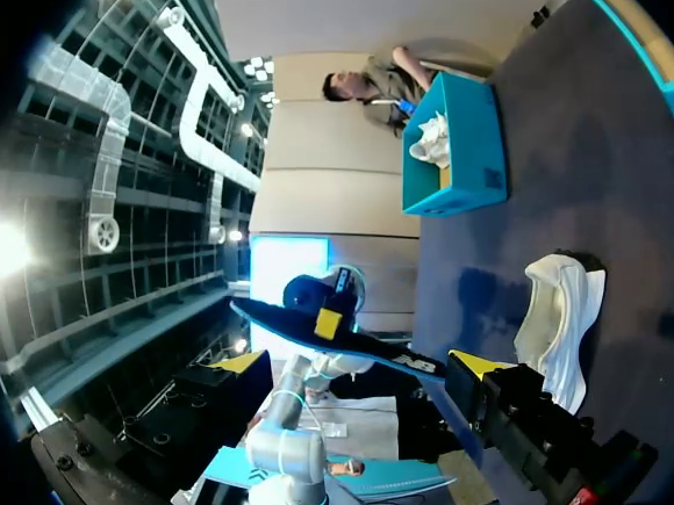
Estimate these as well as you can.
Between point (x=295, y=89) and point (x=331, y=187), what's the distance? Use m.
1.13 m
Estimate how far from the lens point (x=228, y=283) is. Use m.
6.11 m
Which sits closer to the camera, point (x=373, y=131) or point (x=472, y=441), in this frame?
point (x=472, y=441)
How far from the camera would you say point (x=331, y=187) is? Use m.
2.18 m
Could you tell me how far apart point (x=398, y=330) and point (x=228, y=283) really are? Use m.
5.23 m
